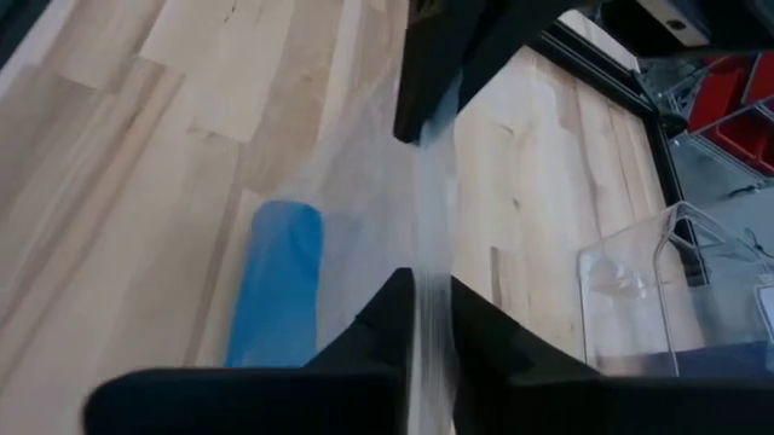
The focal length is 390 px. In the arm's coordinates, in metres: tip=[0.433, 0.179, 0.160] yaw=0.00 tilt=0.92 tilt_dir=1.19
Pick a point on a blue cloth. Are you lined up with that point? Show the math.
Blue cloth: pixel (275, 318)
Going straight down, the gripper lands at: (291, 357)
Gap right in the picture ≈ -0.013 m
Gap up in the picture ≈ 0.022 m
Picture right, in the arm's axes = (cos(yaw), sin(yaw)) = (cos(0.00), sin(0.00)) = (1.000, 0.000)
Picture up, in the arm's axes = (-sin(yaw), cos(yaw)) = (0.000, 1.000)
Move = gap right · picture right + gap up · picture up = -0.013 · (1.000, 0.000) + 0.022 · (0.000, 1.000) = (-0.013, 0.022) m
Goal = tip + move = (0.433, 0.179) + (-0.013, 0.022) = (0.420, 0.201) m
Distance to move = √((-0.013)² + 0.022²) = 0.026 m
Lined up (within 0.02 m)? 0.026 ≥ 0.02, so no
